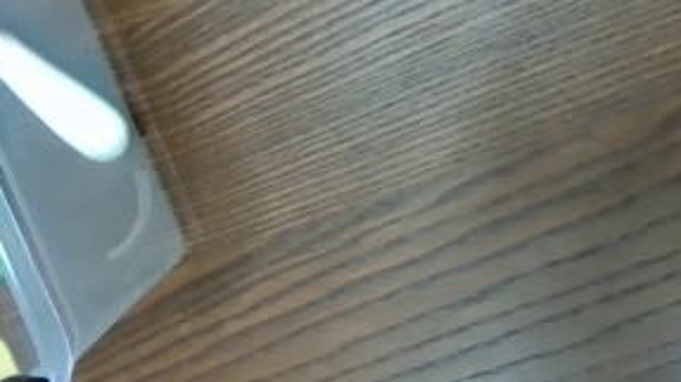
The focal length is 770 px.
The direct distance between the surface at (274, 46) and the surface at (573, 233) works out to 0.124 metres.
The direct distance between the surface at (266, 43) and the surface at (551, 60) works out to 0.100 metres.
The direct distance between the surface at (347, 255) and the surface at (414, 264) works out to 0.025 metres.
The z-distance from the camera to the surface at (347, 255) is 0.287 metres.
